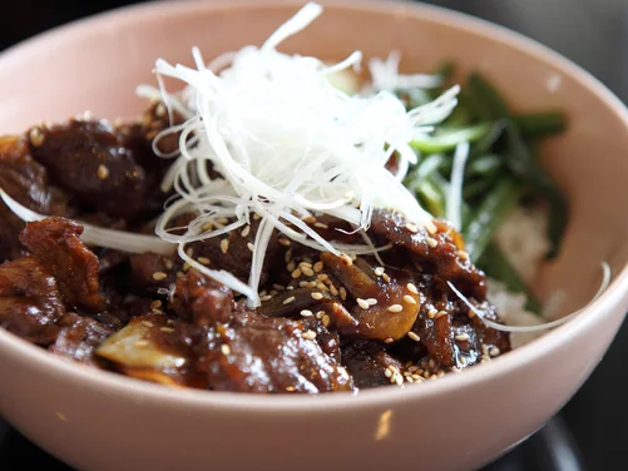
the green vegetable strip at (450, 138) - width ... 0.007 m
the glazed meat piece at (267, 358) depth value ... 0.259 m
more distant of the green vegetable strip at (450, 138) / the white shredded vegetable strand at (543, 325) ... the green vegetable strip
